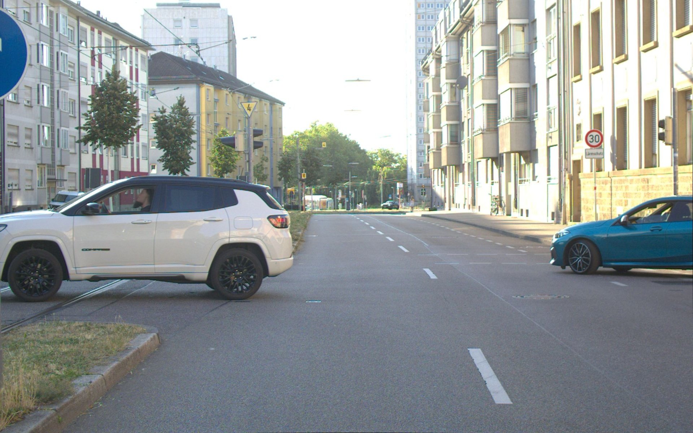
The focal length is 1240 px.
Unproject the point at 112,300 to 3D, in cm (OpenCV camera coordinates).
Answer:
(-307, 116, 1640)

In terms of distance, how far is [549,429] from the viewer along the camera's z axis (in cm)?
793

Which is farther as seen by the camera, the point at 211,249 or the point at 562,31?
the point at 562,31

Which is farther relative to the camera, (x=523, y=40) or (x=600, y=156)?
(x=523, y=40)

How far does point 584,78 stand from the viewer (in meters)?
44.4

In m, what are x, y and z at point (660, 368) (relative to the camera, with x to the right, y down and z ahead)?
(2.73, 1.34, 10.67)

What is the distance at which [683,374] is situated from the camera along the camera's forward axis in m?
10.4

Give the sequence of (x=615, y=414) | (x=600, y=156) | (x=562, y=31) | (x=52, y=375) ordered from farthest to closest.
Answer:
(x=562, y=31) → (x=600, y=156) → (x=52, y=375) → (x=615, y=414)

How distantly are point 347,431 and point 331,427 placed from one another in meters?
0.20

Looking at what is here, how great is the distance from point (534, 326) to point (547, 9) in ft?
129

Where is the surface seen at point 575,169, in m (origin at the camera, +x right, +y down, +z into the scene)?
(8.54, -1.56, 45.55)

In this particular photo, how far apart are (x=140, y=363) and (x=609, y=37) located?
1322 inches

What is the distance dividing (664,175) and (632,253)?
1281 cm

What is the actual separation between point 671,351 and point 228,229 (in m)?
6.71

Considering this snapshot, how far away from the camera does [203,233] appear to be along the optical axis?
53.9 feet

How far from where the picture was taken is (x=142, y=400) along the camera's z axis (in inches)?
351

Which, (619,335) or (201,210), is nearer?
(619,335)

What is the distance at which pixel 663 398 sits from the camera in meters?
9.08

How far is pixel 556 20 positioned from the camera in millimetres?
49443

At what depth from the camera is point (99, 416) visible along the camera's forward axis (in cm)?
817

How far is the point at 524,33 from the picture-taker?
176 ft

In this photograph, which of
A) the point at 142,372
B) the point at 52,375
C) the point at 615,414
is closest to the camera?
the point at 615,414

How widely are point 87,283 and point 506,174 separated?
50923mm
